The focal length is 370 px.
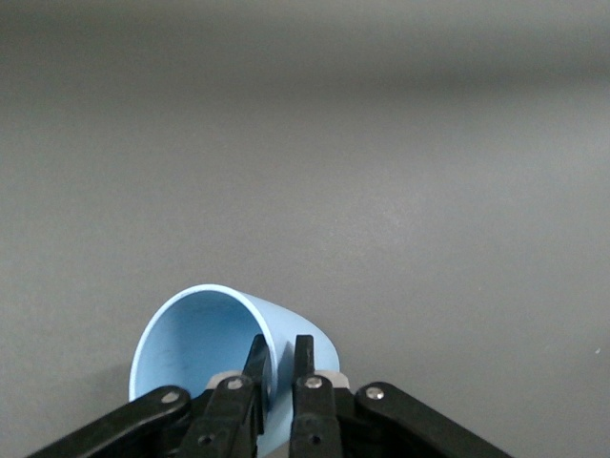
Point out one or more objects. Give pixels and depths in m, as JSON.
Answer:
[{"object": "cup", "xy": [205, 344], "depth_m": 0.199}]

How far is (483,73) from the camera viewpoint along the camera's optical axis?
1.459 ft

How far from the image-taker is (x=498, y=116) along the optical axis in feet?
1.398

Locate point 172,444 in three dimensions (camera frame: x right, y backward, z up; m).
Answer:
(-0.040, -0.107, -0.062)

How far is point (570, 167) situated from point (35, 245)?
537 millimetres

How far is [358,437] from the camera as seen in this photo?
0.357 feet

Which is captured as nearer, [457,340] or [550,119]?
[457,340]

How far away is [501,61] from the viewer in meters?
0.467

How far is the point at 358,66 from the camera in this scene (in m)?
0.379

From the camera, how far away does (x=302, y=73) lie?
1.151 ft

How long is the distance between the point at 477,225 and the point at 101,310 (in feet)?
1.075

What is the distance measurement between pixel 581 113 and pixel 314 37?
0.379 meters

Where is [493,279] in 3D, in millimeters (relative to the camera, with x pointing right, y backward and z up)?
(173, -344, -43)

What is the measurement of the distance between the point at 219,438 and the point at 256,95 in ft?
0.962

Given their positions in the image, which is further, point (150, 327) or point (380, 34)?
point (380, 34)

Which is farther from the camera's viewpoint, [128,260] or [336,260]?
[336,260]

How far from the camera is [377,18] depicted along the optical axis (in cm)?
41.5

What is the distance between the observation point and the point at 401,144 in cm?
36.1
